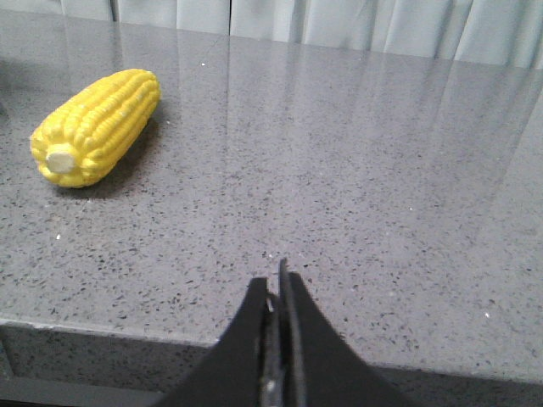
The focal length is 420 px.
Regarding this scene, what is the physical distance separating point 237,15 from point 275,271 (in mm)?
600

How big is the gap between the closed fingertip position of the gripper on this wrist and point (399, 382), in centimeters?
10.1

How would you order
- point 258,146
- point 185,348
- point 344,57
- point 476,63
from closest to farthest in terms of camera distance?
point 185,348 < point 258,146 < point 344,57 < point 476,63

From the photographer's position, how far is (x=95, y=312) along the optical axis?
18.9 centimetres

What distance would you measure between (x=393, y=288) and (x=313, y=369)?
0.163m

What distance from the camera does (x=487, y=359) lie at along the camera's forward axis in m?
0.189

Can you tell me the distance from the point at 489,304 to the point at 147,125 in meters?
0.294

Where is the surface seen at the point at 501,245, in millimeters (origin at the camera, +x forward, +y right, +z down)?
(266, 146, 33)

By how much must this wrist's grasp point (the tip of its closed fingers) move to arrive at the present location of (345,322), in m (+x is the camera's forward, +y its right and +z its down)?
(0.082, 0.033, 0.029)

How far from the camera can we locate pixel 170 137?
13.90 inches

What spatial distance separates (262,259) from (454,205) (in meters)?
0.156

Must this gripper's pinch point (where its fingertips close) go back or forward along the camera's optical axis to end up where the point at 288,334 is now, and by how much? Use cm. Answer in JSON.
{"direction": "back", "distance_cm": 3.1}

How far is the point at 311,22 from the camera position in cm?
71.2

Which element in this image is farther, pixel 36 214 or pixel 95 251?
pixel 36 214

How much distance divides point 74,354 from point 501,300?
8.35 inches

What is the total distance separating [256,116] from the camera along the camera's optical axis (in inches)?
16.31

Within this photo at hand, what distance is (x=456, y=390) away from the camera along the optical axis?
0.186 meters

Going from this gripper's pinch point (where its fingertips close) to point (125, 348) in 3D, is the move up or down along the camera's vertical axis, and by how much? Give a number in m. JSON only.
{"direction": "down", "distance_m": 0.036}

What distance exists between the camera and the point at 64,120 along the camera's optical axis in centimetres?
25.3

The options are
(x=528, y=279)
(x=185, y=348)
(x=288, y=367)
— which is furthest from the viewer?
(x=528, y=279)

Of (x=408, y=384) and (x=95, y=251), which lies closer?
(x=408, y=384)

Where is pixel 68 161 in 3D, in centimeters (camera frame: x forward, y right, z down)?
(24.9, -11.9, -1.9)

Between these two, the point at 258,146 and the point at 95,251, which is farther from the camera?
the point at 258,146

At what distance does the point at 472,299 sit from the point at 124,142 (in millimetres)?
234

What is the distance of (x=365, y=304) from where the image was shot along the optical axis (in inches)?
8.25

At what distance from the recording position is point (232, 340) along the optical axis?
0.267ft

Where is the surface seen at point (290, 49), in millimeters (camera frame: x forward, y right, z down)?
(686, 35, -236)
